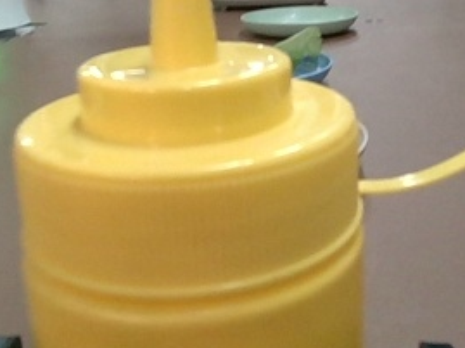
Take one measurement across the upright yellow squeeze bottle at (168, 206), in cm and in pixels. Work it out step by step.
Physical size ≈ 5.6 cm
Endpoints: (19, 206), (362, 206)
Size in pixels = 362 - 19 = 343 px
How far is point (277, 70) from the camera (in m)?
0.107
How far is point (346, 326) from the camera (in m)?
0.113
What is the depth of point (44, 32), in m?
1.220
